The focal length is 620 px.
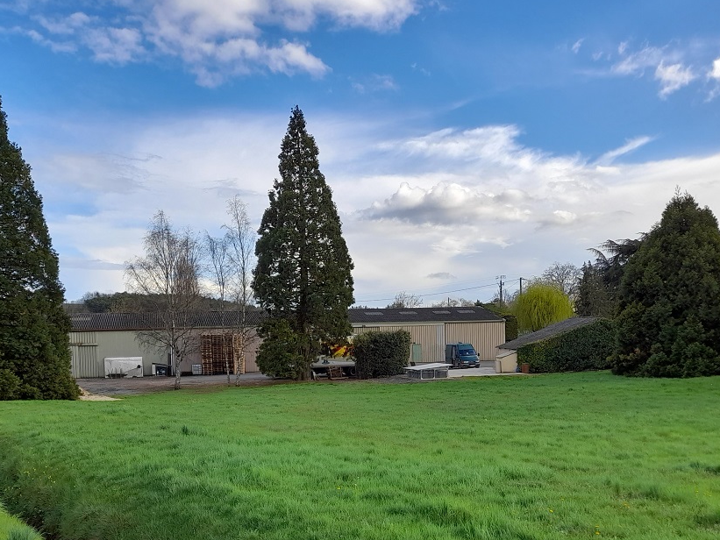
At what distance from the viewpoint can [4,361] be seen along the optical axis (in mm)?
23140

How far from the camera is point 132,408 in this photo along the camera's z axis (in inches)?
762

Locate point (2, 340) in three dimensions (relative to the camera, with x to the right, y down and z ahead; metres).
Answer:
(-13.21, 2.61, 23.28)

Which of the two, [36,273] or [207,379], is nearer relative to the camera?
[36,273]

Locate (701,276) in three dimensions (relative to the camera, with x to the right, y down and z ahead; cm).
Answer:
(1404, 27, 2543)

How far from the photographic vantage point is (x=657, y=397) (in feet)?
59.3

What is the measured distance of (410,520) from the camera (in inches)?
233

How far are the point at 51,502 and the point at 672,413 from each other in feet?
41.5

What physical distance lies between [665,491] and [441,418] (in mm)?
8874

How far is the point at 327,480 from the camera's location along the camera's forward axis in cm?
765

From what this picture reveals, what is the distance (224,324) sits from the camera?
41.8 m

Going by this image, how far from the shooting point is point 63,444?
11473 millimetres

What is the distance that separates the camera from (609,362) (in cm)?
2930

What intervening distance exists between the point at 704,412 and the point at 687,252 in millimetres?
13956

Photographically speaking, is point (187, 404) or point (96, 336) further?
point (96, 336)

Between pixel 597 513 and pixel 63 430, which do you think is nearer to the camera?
pixel 597 513

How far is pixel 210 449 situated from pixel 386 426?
515 centimetres

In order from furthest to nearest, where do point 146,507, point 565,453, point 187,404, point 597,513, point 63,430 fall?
1. point 187,404
2. point 63,430
3. point 565,453
4. point 146,507
5. point 597,513

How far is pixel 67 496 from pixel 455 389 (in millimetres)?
18261

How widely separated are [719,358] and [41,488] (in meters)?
24.1

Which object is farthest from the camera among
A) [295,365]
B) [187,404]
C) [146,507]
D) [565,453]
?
[295,365]

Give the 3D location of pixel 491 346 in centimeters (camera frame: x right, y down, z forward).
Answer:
(1068, 622, 5042)

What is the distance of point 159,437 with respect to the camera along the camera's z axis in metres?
11.4
